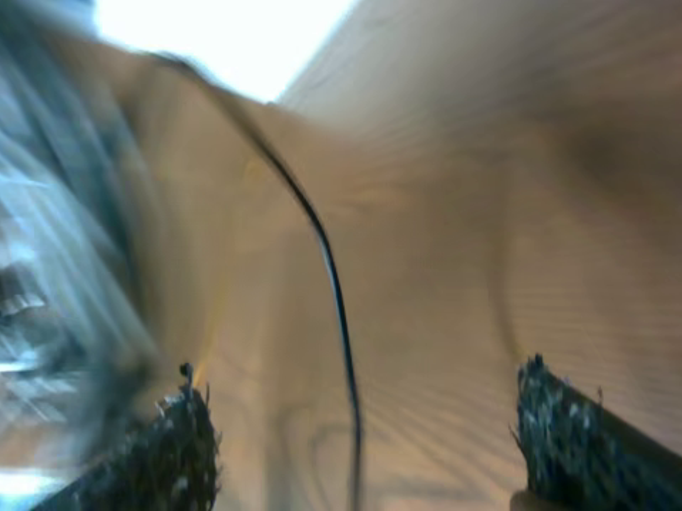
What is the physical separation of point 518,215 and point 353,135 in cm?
28.7

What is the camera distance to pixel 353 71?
21.84 inches

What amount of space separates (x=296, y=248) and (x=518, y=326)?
1.256ft

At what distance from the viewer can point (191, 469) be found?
0.299ft

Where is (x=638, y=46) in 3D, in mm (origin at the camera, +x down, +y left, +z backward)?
(-95, -135, -204)

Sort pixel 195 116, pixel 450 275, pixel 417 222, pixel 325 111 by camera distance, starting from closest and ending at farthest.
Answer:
pixel 450 275 < pixel 417 222 < pixel 325 111 < pixel 195 116

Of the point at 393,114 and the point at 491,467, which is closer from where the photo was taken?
the point at 491,467

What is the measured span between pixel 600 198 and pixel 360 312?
0.216 meters

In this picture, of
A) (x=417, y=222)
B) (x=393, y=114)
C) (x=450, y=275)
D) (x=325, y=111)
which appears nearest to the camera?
(x=450, y=275)

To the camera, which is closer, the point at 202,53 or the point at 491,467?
the point at 491,467

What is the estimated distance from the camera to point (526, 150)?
254mm

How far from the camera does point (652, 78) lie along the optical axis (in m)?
0.194

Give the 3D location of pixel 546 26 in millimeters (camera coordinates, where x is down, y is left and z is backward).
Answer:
(-134, -120, -264)

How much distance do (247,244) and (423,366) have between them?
611 millimetres

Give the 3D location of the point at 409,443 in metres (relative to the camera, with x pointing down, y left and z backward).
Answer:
(0.115, -0.042, -0.282)

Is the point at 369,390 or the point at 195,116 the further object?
the point at 195,116

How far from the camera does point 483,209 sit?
0.274m

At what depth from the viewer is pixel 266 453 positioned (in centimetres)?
49.3

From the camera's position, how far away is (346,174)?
49.2 cm

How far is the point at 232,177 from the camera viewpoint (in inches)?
38.42

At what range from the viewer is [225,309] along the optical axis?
0.868 meters

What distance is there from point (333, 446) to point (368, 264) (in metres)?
0.149

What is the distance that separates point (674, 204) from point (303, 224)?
0.444m
